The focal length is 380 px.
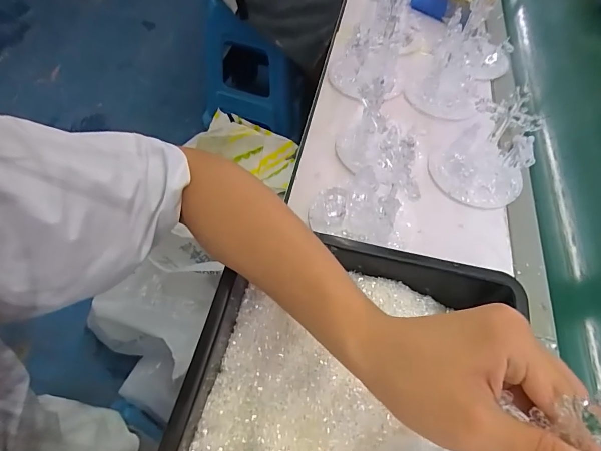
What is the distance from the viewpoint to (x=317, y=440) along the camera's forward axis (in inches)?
12.02

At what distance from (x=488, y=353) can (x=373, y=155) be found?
39.1cm

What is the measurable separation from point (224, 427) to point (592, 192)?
1.30 m

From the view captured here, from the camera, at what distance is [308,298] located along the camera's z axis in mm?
261

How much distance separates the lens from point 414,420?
20.3 cm

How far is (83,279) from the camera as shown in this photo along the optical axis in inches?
12.49

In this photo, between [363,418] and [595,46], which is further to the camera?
[595,46]

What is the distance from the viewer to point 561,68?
98.9 cm

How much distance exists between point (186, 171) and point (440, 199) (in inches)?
13.76

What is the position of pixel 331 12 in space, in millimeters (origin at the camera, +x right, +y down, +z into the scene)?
(85, -587, 1038)

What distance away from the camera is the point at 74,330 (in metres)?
1.11

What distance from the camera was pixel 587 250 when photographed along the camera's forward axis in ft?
4.13

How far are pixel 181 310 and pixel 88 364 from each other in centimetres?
46.3

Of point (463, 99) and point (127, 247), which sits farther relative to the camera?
point (463, 99)

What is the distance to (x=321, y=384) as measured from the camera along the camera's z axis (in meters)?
0.33

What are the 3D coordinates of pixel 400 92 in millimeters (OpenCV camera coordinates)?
(172, -227, 644)

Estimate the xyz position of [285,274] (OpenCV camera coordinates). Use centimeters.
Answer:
(-1.1, 3.6, 27.3)

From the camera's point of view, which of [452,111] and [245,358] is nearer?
[245,358]

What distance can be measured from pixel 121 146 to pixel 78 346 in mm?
1029

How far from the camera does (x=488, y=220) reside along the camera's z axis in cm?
50.7

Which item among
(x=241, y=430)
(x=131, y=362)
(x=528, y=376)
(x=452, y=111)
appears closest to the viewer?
(x=528, y=376)

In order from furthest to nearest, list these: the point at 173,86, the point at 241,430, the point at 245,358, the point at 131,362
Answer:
1. the point at 173,86
2. the point at 131,362
3. the point at 245,358
4. the point at 241,430

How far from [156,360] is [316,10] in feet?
3.37
